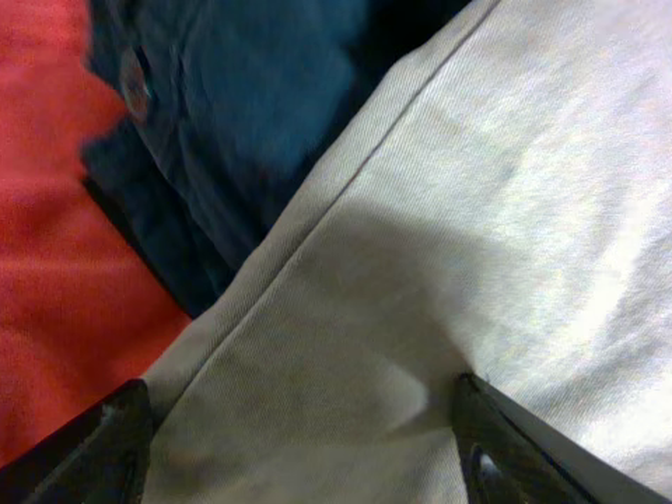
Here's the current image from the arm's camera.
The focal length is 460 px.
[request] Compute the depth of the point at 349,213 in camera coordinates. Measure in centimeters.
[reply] 9.1 cm
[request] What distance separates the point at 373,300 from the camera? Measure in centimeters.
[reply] 9.7 cm
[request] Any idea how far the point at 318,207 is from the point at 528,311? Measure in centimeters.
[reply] 5.1 cm
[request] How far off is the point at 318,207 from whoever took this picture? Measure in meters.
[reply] 0.090 m
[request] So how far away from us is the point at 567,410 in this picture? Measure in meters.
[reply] 0.106 m
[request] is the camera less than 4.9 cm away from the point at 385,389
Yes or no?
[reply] No
